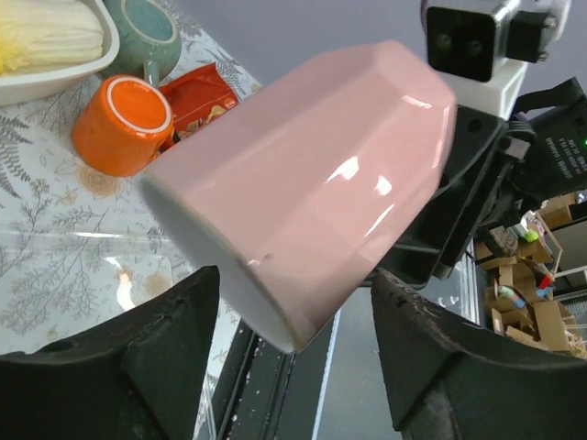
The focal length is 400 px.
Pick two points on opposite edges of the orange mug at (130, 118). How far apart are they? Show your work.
Real size ≈ 11.4 cm
Edge pixels: (96, 169), (152, 86)
Size in the image = √((152 − 96)² + (169 − 86)²) = 100 px
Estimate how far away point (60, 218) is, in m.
0.406
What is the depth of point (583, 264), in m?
3.736
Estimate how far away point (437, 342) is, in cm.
7.9
